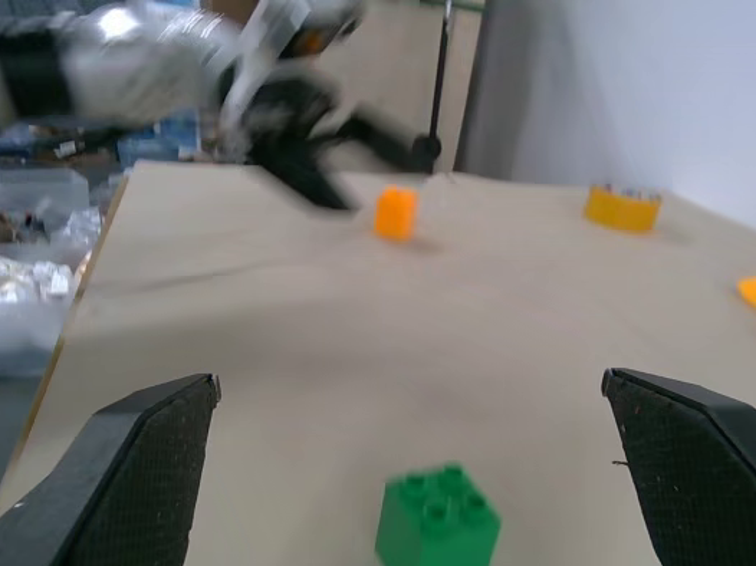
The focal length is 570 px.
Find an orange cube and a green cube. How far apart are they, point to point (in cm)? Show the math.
Orange cube: at (394, 211), depth ~ 53.4 cm
Green cube: at (439, 535), depth ~ 19.1 cm
Difference across the image ~ 18.8 cm
Depth difference = 53.4 - 19.1 = 34.3 cm
Straight-line distance = sqrt(difference across the image**2 + depth difference**2) = sqrt(18.8**2 + 34.3**2) = 39.1 cm
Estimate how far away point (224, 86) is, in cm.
32.6
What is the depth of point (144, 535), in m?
0.071
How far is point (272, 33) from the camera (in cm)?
31.3
